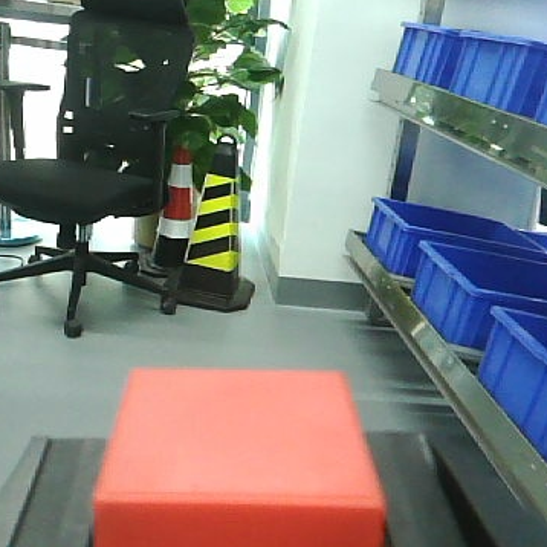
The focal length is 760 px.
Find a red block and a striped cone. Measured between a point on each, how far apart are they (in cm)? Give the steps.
Red block: pixel (242, 509), depth: about 8.2 cm
Striped cone: pixel (176, 216), depth: about 304.5 cm
Gap across the image: about 34.1 cm
Depth gap = 304.5 - 8.2 = 296.3 cm
Distance = sqrt(gap across the image^2 + depth gap^2) = sqrt(34.1^2 + 296.3^2) = 298.3 cm
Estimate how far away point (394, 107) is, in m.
2.354
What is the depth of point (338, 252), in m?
2.853
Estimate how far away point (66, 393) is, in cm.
210.5
